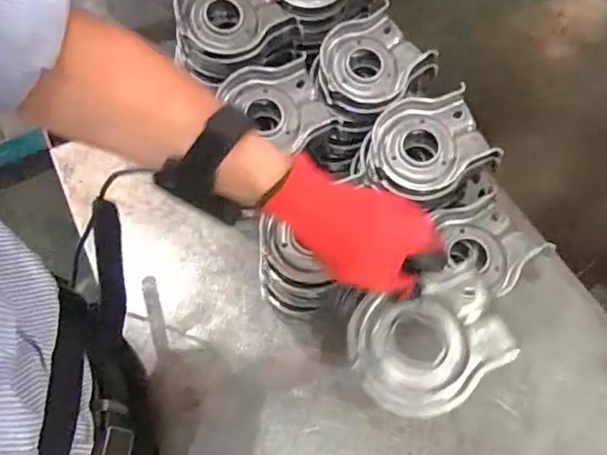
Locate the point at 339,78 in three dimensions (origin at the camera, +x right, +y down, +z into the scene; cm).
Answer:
(4.2, -17.2, 60.8)

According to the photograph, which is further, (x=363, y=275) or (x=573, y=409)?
(x=573, y=409)

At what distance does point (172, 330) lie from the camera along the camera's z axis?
0.59 m

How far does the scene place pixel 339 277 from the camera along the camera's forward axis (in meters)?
0.36

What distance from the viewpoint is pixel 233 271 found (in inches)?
24.34

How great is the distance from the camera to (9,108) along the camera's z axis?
1.076ft

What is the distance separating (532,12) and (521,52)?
5.86 inches

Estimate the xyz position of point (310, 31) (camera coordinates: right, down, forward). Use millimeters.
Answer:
(9, -238, 640)

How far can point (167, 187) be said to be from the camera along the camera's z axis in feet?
1.36

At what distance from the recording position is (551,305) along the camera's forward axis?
60.1 centimetres

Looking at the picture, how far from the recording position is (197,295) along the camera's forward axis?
60.6 cm

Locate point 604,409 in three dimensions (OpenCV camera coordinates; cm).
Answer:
(31.4, 19.0, 55.1)

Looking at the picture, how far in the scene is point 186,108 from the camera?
32.7cm

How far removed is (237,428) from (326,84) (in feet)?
1.25

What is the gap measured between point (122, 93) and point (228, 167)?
0.256 feet

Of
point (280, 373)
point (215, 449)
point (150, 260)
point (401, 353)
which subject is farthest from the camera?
point (150, 260)

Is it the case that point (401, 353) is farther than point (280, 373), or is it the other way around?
point (280, 373)

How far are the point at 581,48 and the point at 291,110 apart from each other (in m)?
1.67

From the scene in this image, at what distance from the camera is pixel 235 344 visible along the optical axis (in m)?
0.58

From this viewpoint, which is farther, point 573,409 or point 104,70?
point 573,409

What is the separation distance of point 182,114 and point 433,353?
25.5 centimetres

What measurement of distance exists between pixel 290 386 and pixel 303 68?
1.134 ft

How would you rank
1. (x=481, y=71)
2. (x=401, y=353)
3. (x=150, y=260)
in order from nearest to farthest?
(x=401, y=353)
(x=150, y=260)
(x=481, y=71)
